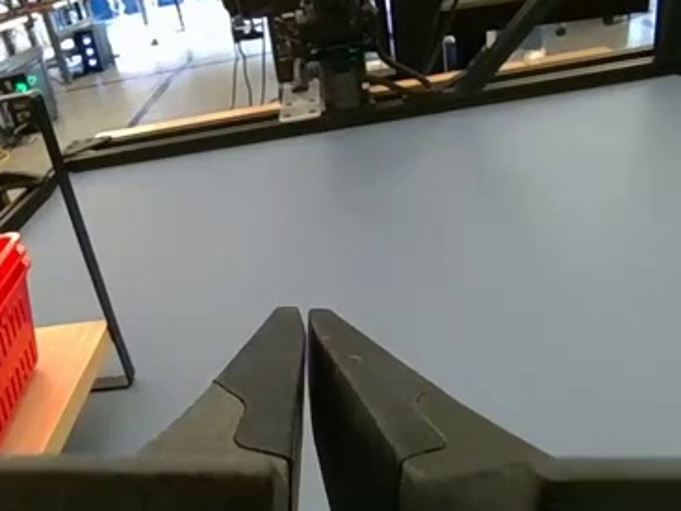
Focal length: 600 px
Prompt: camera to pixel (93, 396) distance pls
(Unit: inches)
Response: 13.8 inches

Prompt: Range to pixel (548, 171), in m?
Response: 0.547 metres

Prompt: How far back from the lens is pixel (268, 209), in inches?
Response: 22.1 inches

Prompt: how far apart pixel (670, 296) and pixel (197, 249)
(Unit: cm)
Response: 33.7 centimetres

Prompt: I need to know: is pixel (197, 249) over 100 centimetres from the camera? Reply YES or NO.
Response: NO

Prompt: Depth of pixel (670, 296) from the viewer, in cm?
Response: 37.6 centimetres

